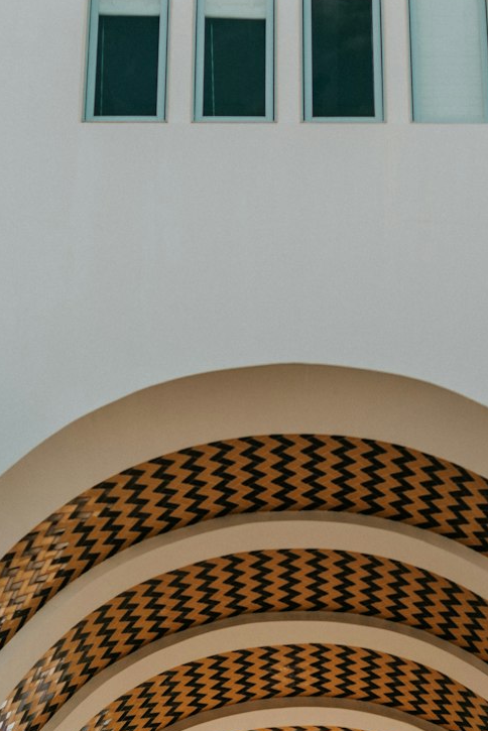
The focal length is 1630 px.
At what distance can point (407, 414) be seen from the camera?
8.09m

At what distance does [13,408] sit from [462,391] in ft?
7.01

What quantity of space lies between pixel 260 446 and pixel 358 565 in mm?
1541

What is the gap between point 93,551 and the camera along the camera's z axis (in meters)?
8.94

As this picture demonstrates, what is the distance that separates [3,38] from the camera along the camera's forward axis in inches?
351

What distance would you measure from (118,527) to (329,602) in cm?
192

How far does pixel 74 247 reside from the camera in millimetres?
8252

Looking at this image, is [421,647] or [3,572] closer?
[3,572]

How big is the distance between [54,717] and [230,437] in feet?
8.46

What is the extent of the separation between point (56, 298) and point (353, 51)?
2.17m

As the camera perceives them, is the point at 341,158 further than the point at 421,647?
No

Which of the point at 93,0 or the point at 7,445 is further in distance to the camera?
the point at 93,0

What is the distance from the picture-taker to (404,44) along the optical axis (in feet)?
28.9

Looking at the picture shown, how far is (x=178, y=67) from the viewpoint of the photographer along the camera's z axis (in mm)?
8813

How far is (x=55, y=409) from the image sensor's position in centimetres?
779

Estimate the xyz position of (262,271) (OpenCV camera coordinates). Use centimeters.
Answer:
(9, -46, 814)

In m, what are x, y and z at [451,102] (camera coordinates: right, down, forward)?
(1.10, -1.39, 8.76)

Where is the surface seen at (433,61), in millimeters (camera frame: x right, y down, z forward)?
(1016, -1628, 8880)

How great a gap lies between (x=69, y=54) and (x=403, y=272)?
2215 millimetres

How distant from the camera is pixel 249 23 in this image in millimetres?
9012

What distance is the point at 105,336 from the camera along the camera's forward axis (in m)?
7.98
